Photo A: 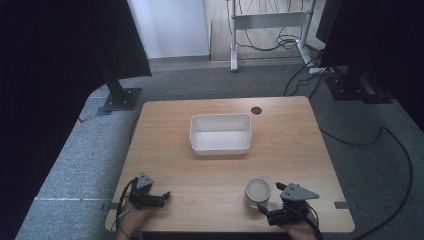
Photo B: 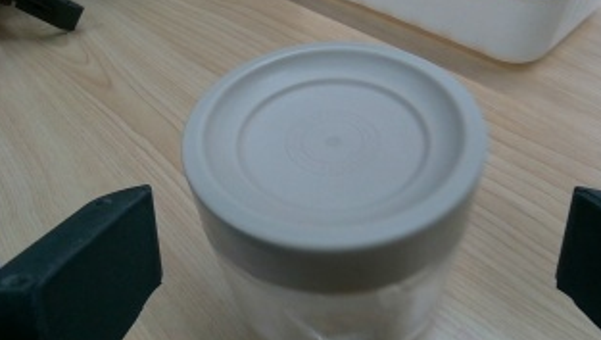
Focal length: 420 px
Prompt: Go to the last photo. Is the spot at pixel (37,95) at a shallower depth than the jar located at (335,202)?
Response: No.

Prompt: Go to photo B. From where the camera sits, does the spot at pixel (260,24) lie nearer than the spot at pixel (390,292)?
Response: No.

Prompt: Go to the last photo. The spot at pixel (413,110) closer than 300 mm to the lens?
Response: Yes.

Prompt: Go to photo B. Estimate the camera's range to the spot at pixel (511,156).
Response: About 210 mm.

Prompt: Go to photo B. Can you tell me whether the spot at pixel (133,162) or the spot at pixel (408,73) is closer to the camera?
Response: The spot at pixel (408,73).

